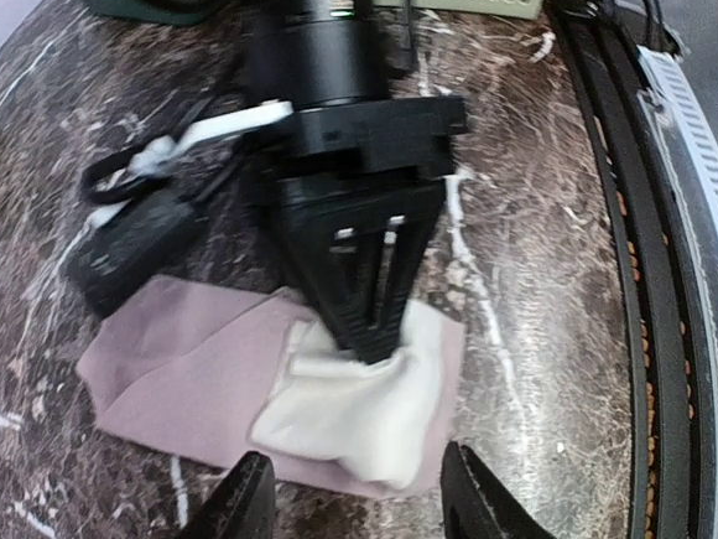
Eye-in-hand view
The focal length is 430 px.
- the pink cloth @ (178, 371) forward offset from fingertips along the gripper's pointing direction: 9 centimeters
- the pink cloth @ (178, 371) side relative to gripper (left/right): Left
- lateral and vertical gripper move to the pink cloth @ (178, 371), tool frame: Left 9 centimeters and down 6 centimeters
